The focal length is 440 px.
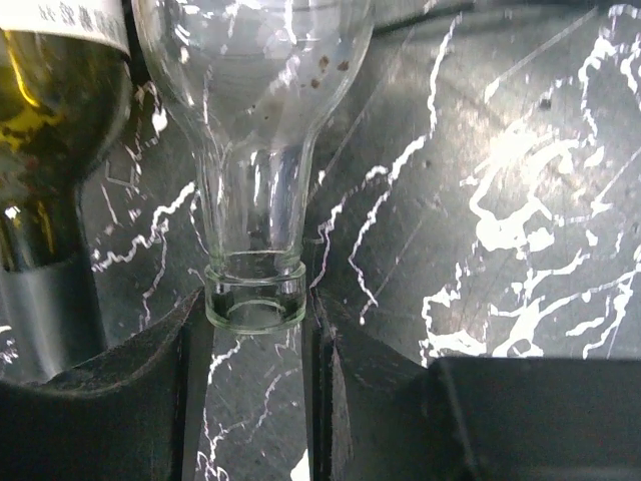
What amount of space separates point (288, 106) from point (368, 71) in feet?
0.189

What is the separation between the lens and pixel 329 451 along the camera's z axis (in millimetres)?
87

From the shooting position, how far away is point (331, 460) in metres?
0.085

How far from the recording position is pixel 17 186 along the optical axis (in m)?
0.115

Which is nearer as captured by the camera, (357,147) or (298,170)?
(298,170)

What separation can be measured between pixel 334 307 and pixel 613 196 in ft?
0.332

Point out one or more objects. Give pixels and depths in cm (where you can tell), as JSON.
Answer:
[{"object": "empty clear bottle", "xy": [253, 120]}, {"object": "green wine bottle", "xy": [29, 120], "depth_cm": 10.8}]

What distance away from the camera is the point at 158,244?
18.3 centimetres

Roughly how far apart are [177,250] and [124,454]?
0.132 m

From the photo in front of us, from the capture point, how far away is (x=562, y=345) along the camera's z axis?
6.45 inches

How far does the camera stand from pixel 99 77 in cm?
11.6

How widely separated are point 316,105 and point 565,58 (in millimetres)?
86

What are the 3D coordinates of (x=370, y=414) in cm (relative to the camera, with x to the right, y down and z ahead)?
(0.6, 2.1, 5.3)

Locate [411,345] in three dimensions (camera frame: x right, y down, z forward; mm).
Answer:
(35, 41, 174)

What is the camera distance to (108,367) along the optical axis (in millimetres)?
74

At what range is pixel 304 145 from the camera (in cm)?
11.5

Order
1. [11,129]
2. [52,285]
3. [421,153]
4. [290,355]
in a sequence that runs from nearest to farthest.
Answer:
[11,129], [52,285], [421,153], [290,355]
